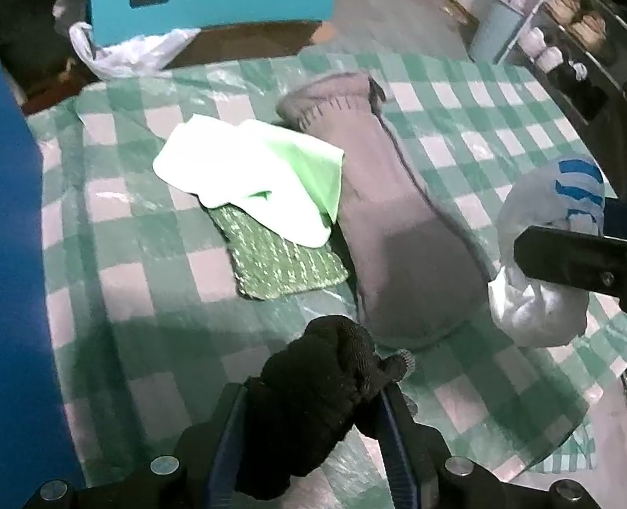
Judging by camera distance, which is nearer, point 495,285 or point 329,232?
point 495,285

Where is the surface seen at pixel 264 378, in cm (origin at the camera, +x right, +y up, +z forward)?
(-1.7, -4.1, 12.3)

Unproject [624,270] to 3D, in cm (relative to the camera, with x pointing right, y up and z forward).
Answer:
(9.1, -0.2, 8.5)

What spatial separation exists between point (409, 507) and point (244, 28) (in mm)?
561

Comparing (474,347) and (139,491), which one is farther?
(474,347)

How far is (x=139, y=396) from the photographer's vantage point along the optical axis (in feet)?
0.580

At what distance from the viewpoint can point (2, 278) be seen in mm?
135

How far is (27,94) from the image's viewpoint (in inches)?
22.44

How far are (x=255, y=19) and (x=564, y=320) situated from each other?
518 millimetres

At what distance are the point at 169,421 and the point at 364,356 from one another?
119mm

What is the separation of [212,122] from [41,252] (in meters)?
0.156

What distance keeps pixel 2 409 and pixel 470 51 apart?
1539mm

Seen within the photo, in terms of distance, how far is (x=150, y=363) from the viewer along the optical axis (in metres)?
0.188

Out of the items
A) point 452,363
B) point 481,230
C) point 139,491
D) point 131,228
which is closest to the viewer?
point 139,491

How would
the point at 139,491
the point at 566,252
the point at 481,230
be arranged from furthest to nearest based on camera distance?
the point at 481,230 > the point at 566,252 > the point at 139,491

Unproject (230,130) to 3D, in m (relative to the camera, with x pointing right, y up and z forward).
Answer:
(-0.062, 0.094, 0.274)

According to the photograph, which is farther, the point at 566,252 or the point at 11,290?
the point at 11,290

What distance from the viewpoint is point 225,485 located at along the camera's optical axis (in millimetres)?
75

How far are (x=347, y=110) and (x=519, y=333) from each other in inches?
7.79

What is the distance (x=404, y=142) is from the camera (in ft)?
1.112

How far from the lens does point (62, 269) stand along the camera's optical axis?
202mm

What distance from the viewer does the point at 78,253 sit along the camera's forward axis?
8.09 inches

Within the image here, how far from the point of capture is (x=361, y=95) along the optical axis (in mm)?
270
